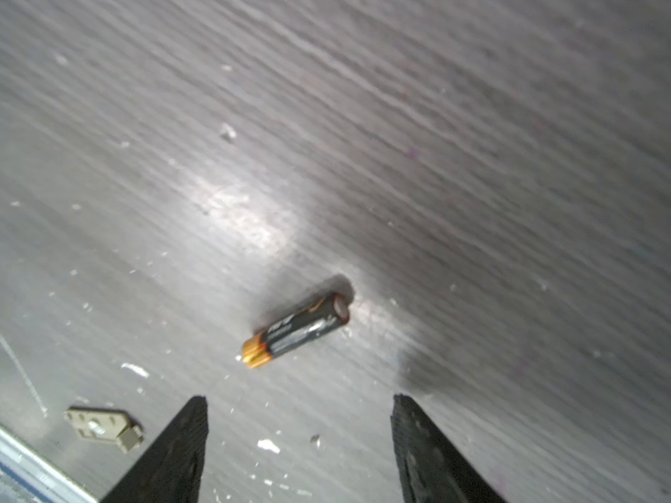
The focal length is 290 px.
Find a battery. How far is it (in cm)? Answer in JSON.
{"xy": [325, 315], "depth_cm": 9.2}
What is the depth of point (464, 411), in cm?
9.9
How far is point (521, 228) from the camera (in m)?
0.074
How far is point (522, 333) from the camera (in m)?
0.083
